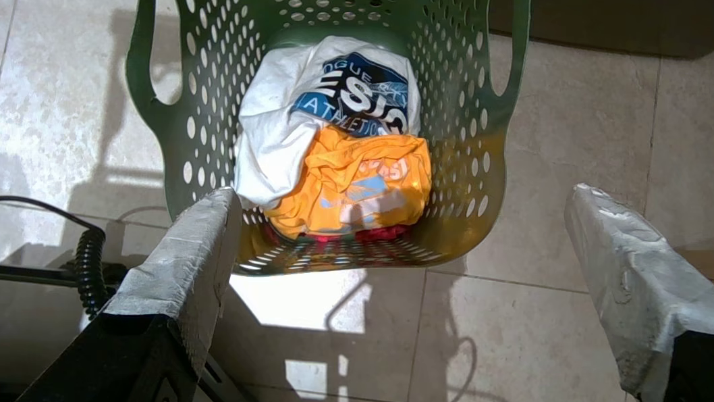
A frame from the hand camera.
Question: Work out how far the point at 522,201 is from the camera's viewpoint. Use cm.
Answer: 66.3 cm

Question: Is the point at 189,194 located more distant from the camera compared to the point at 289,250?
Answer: no

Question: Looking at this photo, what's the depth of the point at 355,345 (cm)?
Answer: 63.7 cm

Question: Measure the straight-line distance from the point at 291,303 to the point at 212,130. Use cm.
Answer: 29.8 cm

